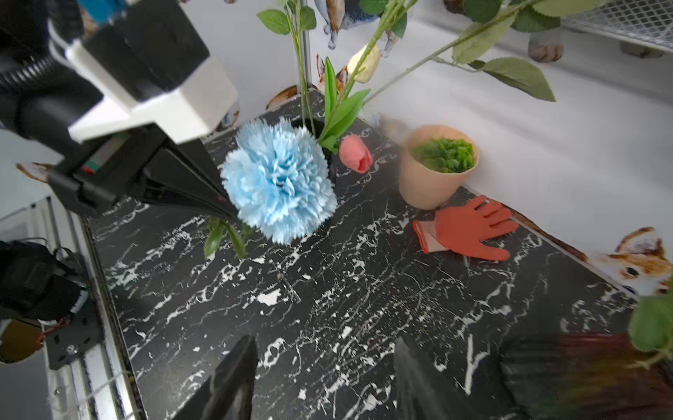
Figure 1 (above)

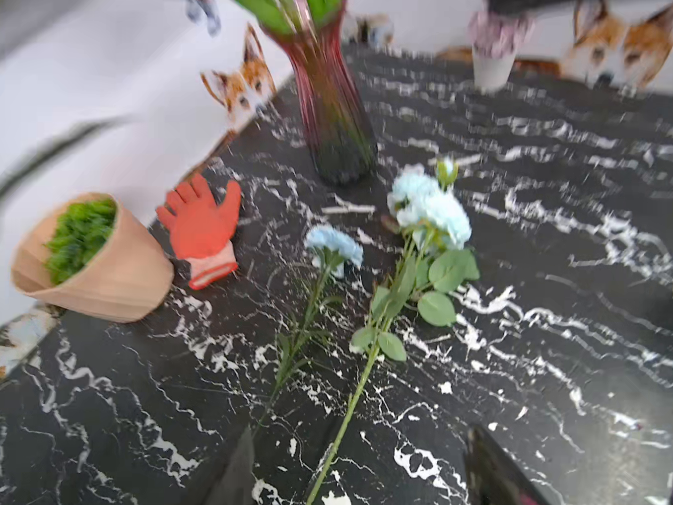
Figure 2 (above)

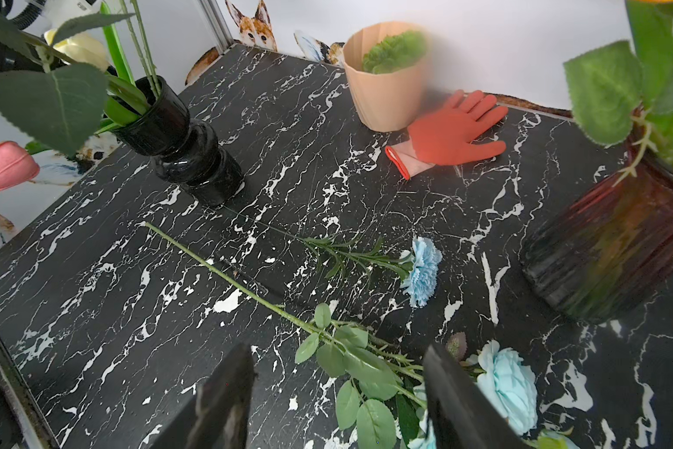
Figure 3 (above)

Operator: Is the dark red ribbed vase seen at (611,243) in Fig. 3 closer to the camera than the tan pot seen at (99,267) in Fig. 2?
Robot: Yes
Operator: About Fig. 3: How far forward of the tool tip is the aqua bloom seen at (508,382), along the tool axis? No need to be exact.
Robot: Around 95 mm
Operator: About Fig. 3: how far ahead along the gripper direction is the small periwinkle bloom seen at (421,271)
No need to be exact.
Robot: Around 208 mm
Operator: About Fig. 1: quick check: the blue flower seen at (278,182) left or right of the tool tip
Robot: Left
